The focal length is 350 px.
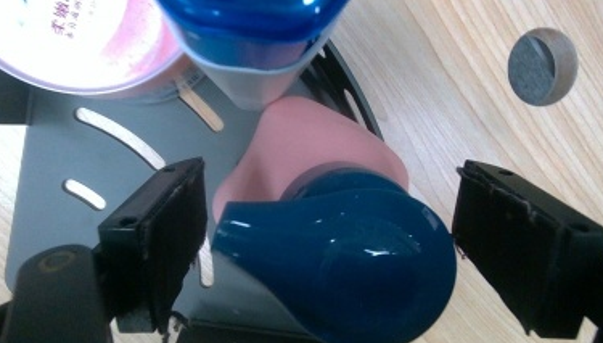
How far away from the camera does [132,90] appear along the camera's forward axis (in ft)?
0.448

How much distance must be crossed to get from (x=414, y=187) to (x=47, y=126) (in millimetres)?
219

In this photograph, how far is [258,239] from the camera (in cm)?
7.5

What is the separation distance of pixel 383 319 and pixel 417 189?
0.161m

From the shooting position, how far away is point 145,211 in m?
0.070

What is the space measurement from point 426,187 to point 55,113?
225mm

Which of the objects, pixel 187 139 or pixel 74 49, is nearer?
pixel 74 49

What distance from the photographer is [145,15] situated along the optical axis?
0.125 meters

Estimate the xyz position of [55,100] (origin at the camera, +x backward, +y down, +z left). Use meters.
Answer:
(-0.188, -0.039, 0.136)

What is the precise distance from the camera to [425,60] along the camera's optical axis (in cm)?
21.6

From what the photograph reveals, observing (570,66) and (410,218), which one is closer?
(410,218)

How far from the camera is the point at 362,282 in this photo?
75 millimetres

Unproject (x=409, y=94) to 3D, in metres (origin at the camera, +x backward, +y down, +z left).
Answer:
(-0.217, -0.048, -0.067)

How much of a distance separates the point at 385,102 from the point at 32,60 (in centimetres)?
17.6

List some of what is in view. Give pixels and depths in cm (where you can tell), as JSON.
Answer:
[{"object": "blue cap", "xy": [341, 271], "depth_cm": 7.4}, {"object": "pink bottle", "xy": [309, 150]}]

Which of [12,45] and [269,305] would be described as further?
[269,305]

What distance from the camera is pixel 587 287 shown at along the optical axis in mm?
70

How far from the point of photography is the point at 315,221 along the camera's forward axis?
7.7 cm
